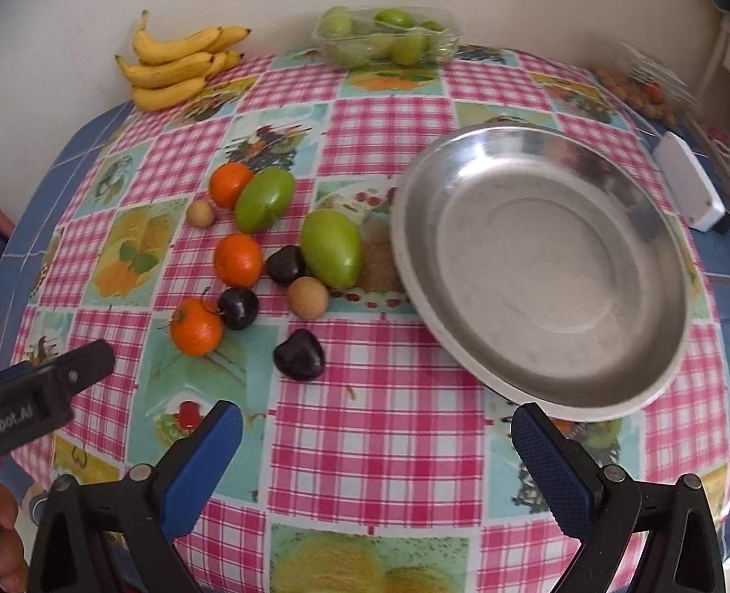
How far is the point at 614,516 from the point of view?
4.2 centimetres

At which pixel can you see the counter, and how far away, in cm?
(394, 433), 16.9 cm

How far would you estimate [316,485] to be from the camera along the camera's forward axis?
6.27 inches

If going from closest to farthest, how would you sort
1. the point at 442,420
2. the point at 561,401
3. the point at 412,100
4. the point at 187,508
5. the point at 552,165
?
the point at 187,508, the point at 561,401, the point at 442,420, the point at 552,165, the point at 412,100

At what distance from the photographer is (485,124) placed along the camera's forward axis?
224 millimetres

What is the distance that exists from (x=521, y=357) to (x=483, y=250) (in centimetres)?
7.8

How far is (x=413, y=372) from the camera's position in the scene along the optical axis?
0.601ft

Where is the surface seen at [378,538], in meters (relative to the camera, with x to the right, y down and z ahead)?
(0.006, 0.132, 0.141)

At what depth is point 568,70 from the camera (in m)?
0.33

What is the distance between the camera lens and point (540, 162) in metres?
0.23

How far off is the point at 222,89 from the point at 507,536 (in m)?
0.57

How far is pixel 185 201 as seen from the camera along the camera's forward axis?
26.9cm

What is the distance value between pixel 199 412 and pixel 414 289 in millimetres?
156

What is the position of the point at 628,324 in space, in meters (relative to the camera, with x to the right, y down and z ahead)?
(0.188, 0.018, 0.176)

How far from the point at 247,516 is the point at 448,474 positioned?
0.12m

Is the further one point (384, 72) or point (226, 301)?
point (384, 72)

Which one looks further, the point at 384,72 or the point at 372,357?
the point at 384,72

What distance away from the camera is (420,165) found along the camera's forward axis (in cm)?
20.9
